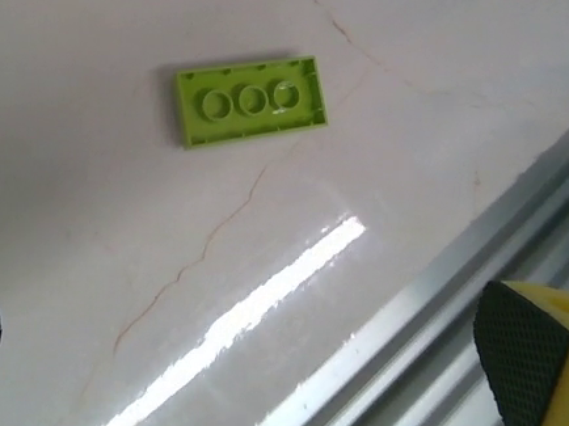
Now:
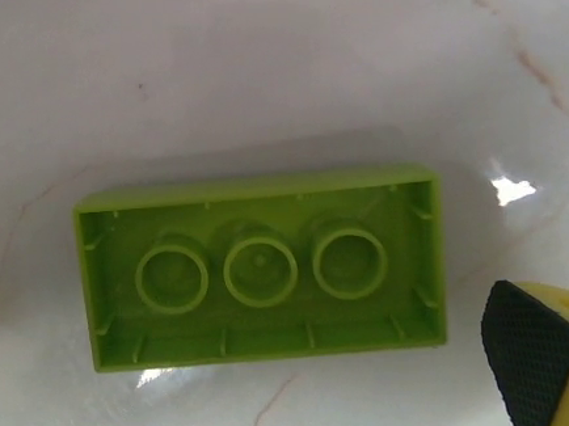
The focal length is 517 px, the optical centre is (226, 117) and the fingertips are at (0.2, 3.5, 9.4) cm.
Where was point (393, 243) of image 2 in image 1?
[302, 86]
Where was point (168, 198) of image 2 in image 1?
[217, 66]
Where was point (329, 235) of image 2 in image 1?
[278, 84]
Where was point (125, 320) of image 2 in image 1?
[196, 130]
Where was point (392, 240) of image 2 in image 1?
[302, 85]
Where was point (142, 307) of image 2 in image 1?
[203, 124]
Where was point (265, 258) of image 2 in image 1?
[255, 95]
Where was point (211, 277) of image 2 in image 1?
[233, 104]
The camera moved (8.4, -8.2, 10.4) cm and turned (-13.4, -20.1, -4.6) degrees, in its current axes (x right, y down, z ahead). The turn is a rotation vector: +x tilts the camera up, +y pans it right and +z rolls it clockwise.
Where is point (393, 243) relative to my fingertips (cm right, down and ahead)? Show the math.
Match in image 1: (302, 86)
Lens distortion: small
With the camera's turn undone = (302, 86) rotated by (13.4, 20.1, 4.6) degrees = (524, -37)
Shift in y = -37 - 243 = -280 px
Pixels from centre = -37 - 117 = -154 px
Depth = (focal length × move down - pixels from centre × move ahead) / shift = (517 × (-8.2) - (-154) × 10.4) / (-280) = (-4239.4 - (-1601.6)) / (-280) = -2637.8 / (-280) = 9.4 cm
Right of the camera = (x - centre x) × depth / focal length = (393 - 226) × 9.4 / 517 = 3.0 cm
Down from the camera = (y - centre y) × depth / focal length = (243 - 117) × 9.4 / 517 = 2.3 cm
From the fingertips = (right, down, depth) - fingertips = (3.0, 2.3, 9.4) - (0.2, 3.5, 9.4) = (2.8, -1.2, 0.0) cm
Would the fingertips close on that exact spot? maybe
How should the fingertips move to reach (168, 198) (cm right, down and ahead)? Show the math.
Match in image 1: (217, 66)
Lens distortion: small
With the camera's turn undone = (217, 66) rotated by (13.4, 20.1, 4.6) degrees = (421, -63)
Shift in y = -63 - 198 = -261 px
Pixels from centre = -63 - 117 = -180 px
Depth = (focal length × move down - pixels from centre × move ahead) / shift = (517 × (-8.2) - (-180) × 10.4) / (-261) = (-4239.4 - (-1872)) / (-261) = -2367.4 / (-261) = 9.1 cm
Right of the camera = (x - centre x) × depth / focal length = (168 - 226) × 9.1 / 517 = -1.0 cm
Down from the camera = (y - centre y) × depth / focal length = (198 - 117) × 9.1 / 517 = 1.4 cm
From the fingertips = (right, down, depth) - fingertips = (-1.0, 1.4, 9.1) - (0.2, 3.5, 9.4) = (-1.2, -2.1, -0.3) cm
Would the fingertips close on that exact spot? no
